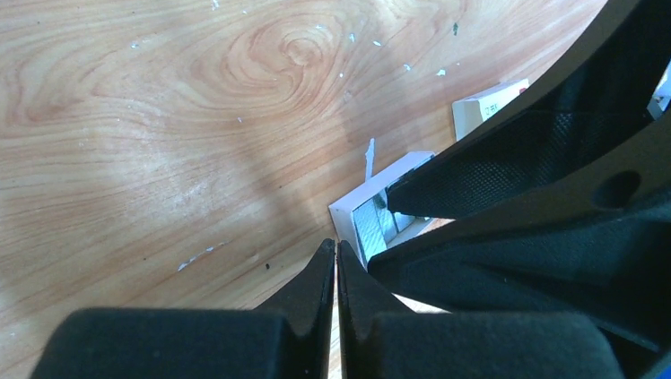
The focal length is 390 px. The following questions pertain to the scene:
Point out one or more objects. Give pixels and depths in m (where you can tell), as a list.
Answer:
- staples (370, 225): 0.154 m
- small white printed box (487, 107)

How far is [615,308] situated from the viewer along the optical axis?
96mm

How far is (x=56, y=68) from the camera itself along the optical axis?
95 millimetres

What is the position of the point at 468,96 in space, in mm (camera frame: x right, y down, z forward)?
(72, -50, 211)

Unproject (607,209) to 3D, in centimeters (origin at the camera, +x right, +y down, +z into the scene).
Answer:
(5.6, 0.4, 7.9)

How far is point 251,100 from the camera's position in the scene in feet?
0.424

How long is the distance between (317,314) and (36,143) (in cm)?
7.9

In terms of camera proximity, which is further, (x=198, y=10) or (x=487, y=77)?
(x=487, y=77)

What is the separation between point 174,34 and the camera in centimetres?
11.2

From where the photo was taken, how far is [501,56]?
23.0 cm

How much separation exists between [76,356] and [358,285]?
7.3 cm

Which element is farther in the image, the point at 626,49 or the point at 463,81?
the point at 463,81

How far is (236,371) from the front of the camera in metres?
0.031

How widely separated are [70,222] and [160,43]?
0.179 feet

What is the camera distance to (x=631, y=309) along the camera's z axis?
95mm

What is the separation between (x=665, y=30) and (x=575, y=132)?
3.2 centimetres

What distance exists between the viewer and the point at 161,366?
0.101 ft
